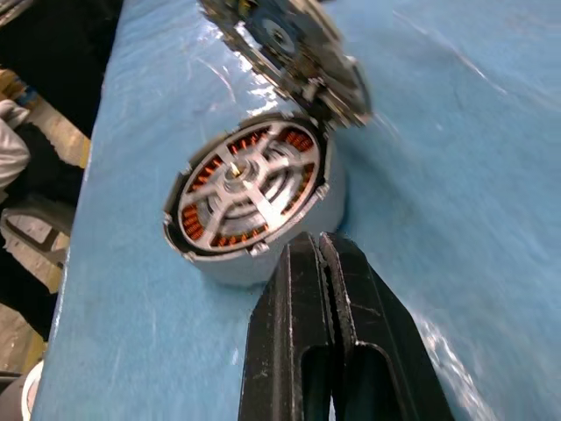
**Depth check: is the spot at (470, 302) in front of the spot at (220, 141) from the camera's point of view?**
yes

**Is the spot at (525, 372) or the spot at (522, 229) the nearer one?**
the spot at (525, 372)

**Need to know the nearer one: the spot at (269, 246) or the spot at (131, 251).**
the spot at (269, 246)

